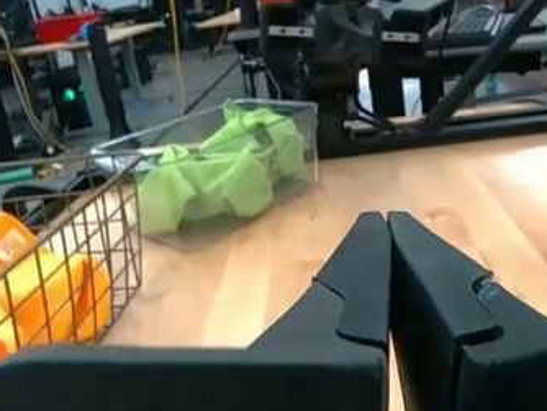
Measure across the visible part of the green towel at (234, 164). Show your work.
True span ≈ 20.9 cm
Endpoints: (141, 230), (293, 124)
Span in pixels = √((293 − 141)² + (230 − 124)²) = 185 px
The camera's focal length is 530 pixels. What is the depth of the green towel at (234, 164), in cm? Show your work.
Distance = focal length × true span ÷ span in pixels = 530 × 20.9 ÷ 185 = 59.9 cm
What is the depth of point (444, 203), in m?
0.587
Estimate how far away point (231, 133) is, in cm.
63.6
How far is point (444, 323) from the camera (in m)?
0.066
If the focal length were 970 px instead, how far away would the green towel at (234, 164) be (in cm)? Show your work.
Distance = focal length × true span ÷ span in pixels = 970 × 20.9 ÷ 185 = 109.6 cm
